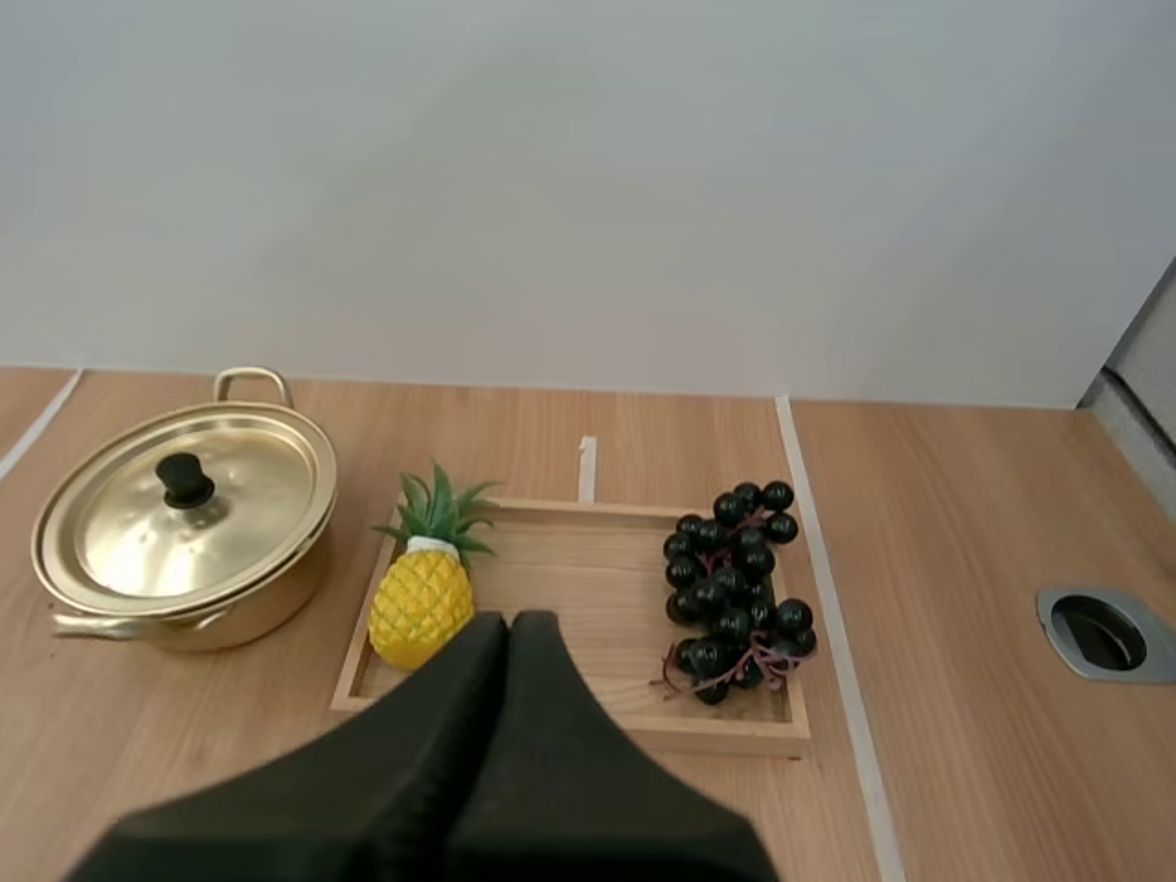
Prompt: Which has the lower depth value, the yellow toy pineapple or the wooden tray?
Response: the yellow toy pineapple

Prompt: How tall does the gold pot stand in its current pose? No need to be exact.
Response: 10 cm

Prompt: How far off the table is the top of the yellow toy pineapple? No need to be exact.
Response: 7 cm

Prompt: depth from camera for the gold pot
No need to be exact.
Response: 41 cm

